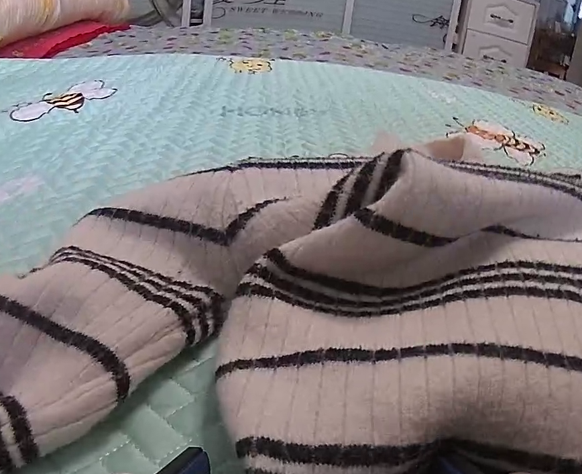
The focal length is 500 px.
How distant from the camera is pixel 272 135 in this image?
48.7 centimetres

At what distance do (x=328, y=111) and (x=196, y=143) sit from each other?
202 millimetres

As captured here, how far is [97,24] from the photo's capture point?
4.374 ft

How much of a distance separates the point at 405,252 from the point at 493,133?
54.2 centimetres

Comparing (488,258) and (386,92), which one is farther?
(386,92)

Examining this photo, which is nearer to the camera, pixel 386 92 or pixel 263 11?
pixel 386 92

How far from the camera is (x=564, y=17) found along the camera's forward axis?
9.439 ft

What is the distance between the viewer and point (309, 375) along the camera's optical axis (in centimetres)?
13.3

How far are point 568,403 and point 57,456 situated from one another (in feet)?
0.554

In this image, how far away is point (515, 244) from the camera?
15.7 centimetres

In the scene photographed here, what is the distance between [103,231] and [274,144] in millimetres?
283

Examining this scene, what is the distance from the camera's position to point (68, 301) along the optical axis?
175 mm

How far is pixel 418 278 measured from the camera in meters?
0.156

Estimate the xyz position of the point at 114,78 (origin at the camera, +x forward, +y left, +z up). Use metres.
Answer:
(0.678, 0.257, 0.241)

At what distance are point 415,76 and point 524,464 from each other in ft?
3.200

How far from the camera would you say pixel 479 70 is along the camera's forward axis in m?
1.278

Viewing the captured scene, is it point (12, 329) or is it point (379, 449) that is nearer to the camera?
point (379, 449)

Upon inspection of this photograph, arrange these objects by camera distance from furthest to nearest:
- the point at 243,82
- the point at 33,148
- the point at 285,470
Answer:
the point at 243,82, the point at 33,148, the point at 285,470

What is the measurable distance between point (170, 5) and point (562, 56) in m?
2.566

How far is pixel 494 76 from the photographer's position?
1221mm

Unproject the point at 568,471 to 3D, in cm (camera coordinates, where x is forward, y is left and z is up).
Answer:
(11.6, -8.1, -6.5)

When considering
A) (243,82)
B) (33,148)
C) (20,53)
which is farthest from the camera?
(20,53)

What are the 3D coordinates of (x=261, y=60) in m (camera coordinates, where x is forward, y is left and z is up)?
(0.887, 0.056, 0.332)
